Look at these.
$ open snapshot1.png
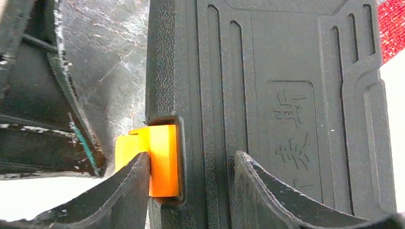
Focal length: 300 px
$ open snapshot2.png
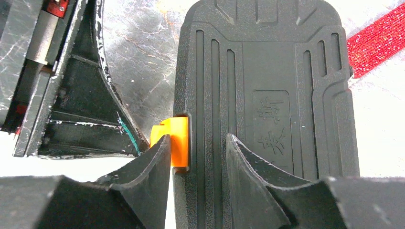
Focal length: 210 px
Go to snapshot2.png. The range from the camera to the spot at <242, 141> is 0.15 m.
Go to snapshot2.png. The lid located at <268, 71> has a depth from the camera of 0.16 m.
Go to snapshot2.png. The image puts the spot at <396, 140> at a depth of 0.22 m.
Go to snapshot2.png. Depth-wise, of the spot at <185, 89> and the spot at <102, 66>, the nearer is the spot at <102, 66>.
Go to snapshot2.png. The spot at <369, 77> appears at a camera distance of 0.23 m.
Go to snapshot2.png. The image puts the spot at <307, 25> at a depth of 0.17 m.
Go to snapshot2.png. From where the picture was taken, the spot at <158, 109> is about 0.22 m away.
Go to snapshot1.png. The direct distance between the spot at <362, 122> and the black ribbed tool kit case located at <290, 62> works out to 0.06 m.
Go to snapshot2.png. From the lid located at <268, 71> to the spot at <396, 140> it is 0.18 m.
